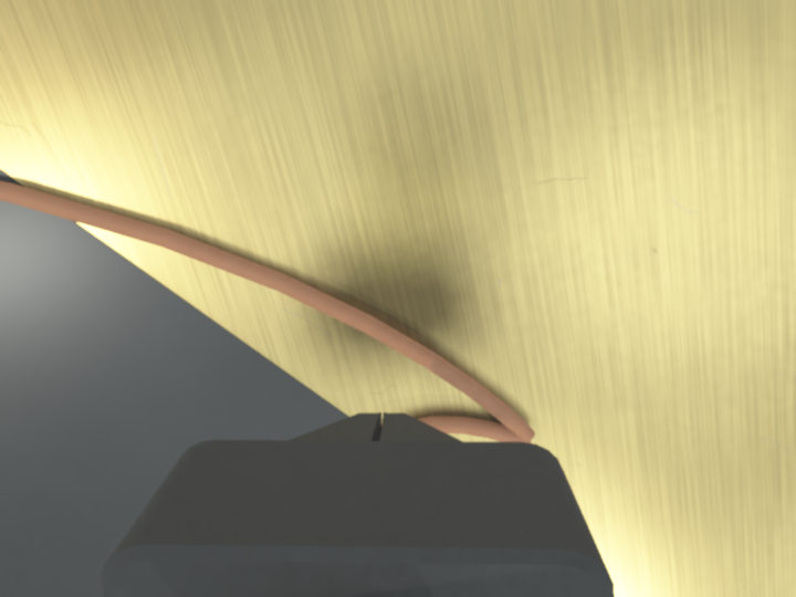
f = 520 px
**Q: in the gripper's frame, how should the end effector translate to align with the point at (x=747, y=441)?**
Right by 14.8 cm, then down by 2.7 cm

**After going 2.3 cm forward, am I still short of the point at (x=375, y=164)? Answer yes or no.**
Yes

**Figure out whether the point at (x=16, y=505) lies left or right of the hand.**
Left

